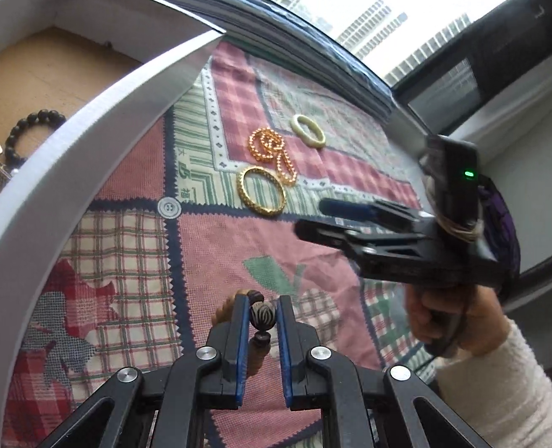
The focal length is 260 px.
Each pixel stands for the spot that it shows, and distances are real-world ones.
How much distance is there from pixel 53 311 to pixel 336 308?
27.3 cm

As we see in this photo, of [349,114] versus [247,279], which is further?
[349,114]

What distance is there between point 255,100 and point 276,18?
0.25 m

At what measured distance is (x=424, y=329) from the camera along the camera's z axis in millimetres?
177

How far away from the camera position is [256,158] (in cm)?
32.0

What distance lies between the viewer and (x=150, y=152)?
0.23 m

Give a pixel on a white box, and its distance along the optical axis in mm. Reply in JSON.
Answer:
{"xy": [66, 136], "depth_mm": 89}

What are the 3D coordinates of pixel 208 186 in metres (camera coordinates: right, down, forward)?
(-0.067, -0.038, 0.254)

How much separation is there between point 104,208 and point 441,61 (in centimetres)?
115.7

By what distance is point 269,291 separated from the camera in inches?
9.31

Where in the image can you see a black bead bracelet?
(26, 131)

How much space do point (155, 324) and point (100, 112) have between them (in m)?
0.14

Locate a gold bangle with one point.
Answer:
[262, 190]

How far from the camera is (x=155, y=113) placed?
0.23m

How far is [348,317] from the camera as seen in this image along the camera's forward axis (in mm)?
286

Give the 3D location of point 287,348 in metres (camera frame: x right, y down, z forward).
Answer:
(0.004, 0.041, 0.079)

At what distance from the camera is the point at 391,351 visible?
30.9 centimetres

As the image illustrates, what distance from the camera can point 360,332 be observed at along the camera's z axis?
11.33 inches

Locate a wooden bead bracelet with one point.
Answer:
(263,316)

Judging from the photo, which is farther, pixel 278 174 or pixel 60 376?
pixel 278 174
